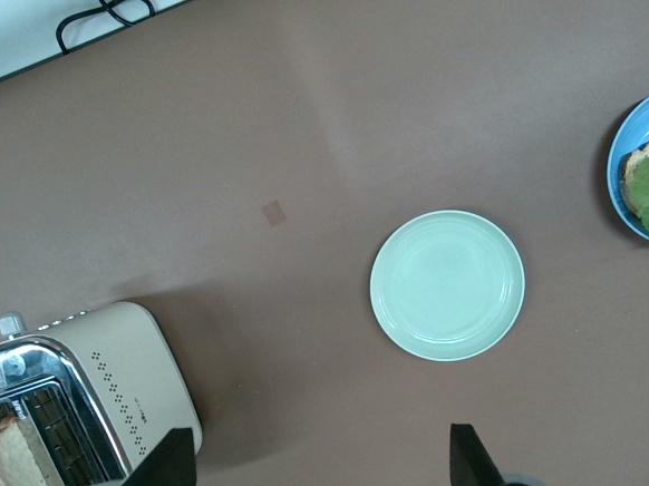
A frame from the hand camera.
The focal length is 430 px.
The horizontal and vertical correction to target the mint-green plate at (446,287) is 13 cm to the right and 1 cm up.
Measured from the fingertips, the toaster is 39 cm away.
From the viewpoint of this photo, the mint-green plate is 57 cm away.
